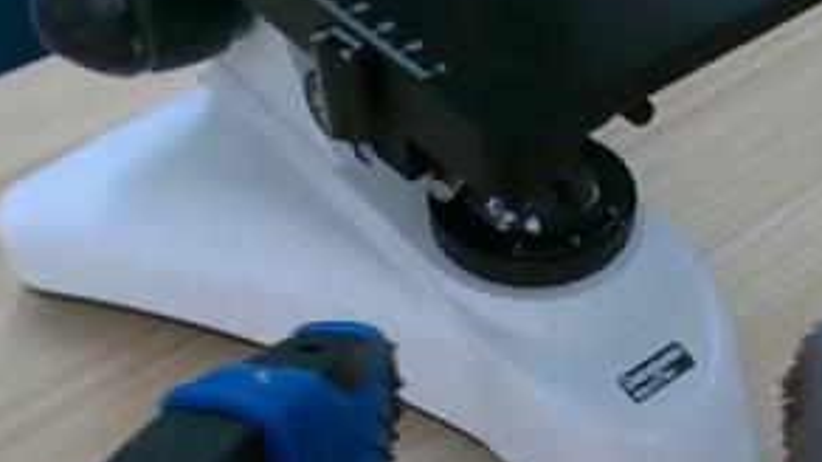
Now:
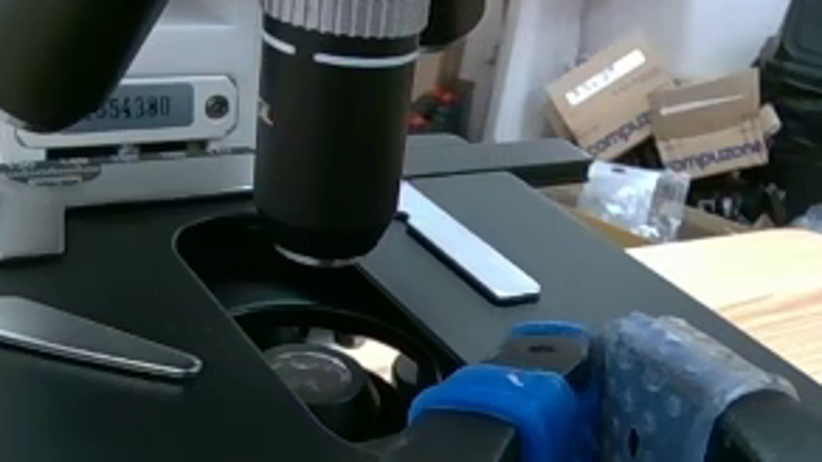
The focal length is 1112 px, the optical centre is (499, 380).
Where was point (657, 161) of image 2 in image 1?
out of view
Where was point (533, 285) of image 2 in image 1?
out of view
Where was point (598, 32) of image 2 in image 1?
out of view
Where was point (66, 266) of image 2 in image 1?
out of view
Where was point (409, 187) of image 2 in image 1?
out of view
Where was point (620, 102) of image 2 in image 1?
out of view
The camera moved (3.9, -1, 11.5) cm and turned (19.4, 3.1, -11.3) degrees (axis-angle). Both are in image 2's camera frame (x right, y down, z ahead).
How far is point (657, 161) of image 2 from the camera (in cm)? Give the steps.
In image 1: out of view, so can't triangulate
Depth by eye: about 203.4 cm
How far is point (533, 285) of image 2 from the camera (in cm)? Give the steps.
In image 1: out of view, so can't triangulate
Depth by eye: about 19.6 cm
